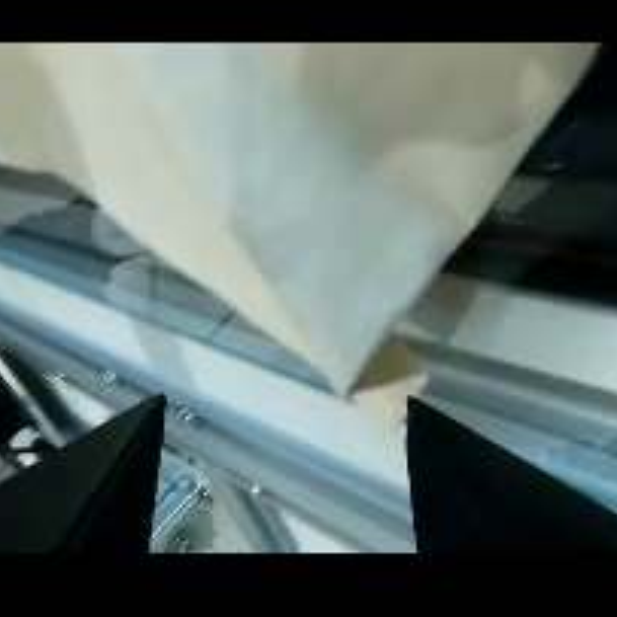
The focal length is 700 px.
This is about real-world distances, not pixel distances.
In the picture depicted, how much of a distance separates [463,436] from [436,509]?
0.054 feet

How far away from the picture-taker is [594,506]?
4.47 inches

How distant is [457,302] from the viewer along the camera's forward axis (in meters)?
0.191

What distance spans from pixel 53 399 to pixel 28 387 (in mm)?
21

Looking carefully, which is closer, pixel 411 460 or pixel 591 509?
pixel 591 509

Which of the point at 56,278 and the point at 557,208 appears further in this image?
the point at 56,278

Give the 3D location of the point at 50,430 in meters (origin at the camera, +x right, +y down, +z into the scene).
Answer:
(-0.227, 0.107, 0.598)

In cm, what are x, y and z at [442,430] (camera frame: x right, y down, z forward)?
(2.8, 2.5, 14.5)

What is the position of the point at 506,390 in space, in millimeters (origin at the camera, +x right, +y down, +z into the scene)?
(56, 24, 203)

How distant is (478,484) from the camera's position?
122 mm

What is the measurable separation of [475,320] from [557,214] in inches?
1.53

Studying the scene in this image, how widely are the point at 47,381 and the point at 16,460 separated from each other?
125 millimetres

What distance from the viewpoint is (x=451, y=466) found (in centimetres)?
13.4

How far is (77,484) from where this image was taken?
0.115 meters

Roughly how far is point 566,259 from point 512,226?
0.049ft

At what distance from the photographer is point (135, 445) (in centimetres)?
13.9

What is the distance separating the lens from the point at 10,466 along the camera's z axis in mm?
596

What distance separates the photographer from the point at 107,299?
13.78 inches

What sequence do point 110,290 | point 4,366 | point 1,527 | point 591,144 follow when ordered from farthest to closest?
point 4,366, point 110,290, point 591,144, point 1,527

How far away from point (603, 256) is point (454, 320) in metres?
0.045

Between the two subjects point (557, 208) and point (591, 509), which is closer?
point (591, 509)

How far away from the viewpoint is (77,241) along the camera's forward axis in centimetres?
35.2

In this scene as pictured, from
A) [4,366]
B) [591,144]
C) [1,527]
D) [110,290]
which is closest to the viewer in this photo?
[1,527]
